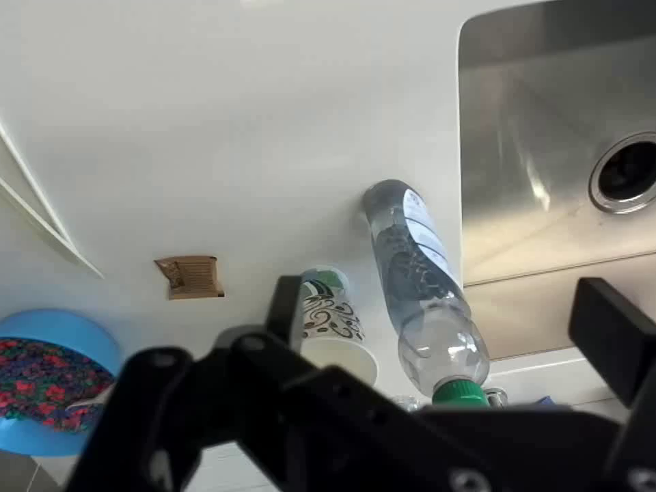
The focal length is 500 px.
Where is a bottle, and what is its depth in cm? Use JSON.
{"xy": [443, 350], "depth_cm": 29.9}
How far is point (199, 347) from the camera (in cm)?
53.5
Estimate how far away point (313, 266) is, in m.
0.482
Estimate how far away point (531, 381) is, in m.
0.631
